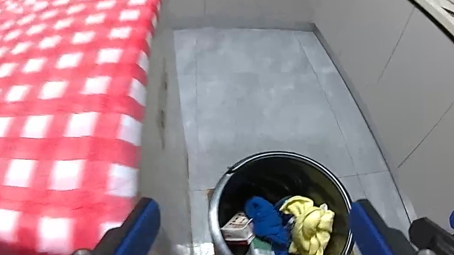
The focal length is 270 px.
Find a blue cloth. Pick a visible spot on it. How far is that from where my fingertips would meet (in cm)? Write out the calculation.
Where the fingertips would meet: at (250, 198), depth ≈ 13.1 cm
Blue cloth: at (268, 226), depth ≈ 52.1 cm
Ahead = object depth - fingertip depth = 52.1 - 13.1 = 39.0 cm
Right of the fingertips ≈ 3.5 cm
Down from the fingertips ≈ 16.6 cm
Distance = sqrt(ahead^2 + right^2 + down^2) = sqrt(39.0^2 + 3.5^2 + 16.6^2) = 42.5 cm
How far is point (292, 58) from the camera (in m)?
1.824
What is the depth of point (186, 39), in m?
1.823
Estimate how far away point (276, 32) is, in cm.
201.8
